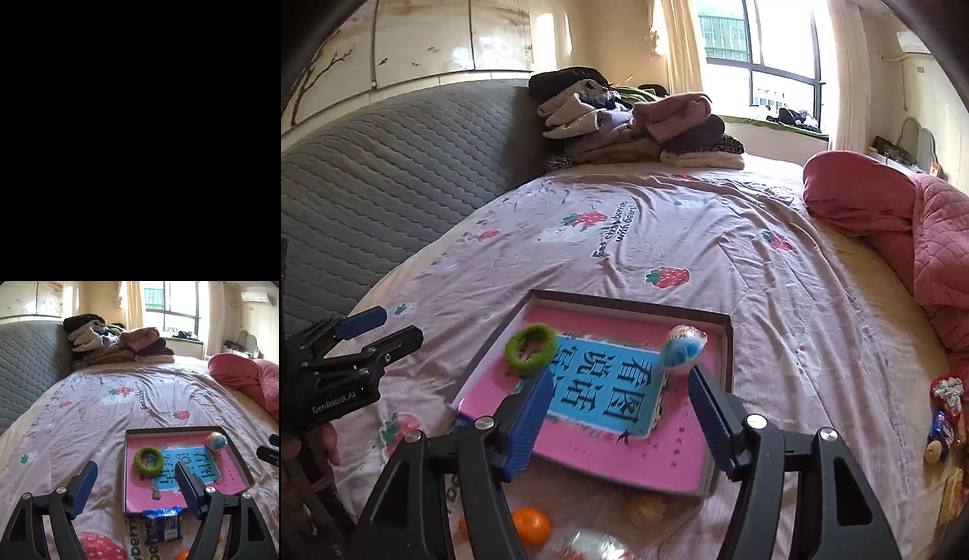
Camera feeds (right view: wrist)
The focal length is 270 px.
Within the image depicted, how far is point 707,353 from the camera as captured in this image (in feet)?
1.021

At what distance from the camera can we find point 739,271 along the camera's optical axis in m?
0.436

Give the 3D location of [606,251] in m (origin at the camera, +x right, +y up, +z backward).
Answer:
(-0.031, 0.098, -0.510)

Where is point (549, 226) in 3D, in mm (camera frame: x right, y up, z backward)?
(-181, 186, -620)

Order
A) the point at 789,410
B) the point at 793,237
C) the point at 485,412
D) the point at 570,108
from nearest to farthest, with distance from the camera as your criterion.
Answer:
the point at 789,410 < the point at 485,412 < the point at 793,237 < the point at 570,108

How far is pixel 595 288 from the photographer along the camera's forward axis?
0.437 metres

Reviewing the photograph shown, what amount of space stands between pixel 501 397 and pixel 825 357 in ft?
1.395

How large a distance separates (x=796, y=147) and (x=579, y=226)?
2.676m

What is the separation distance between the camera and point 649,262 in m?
0.477

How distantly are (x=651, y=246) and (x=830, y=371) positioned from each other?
1.276 feet

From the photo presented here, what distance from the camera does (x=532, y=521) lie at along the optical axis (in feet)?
0.516

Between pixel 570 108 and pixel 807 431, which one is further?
pixel 570 108

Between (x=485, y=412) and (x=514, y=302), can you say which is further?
(x=514, y=302)

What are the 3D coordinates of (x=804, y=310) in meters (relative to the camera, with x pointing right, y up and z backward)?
(0.287, -0.014, -0.346)

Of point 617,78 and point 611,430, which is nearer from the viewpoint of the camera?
point 611,430

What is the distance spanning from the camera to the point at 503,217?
70.5cm

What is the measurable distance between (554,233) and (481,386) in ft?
1.311

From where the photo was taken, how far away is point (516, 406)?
8.6 cm

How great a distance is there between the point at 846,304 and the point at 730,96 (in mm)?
3216

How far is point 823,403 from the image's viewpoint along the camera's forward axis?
0.229 m

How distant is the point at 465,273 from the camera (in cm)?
50.7

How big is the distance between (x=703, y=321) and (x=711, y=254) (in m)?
0.192

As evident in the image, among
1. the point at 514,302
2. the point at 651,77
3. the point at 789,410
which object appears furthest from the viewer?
the point at 651,77
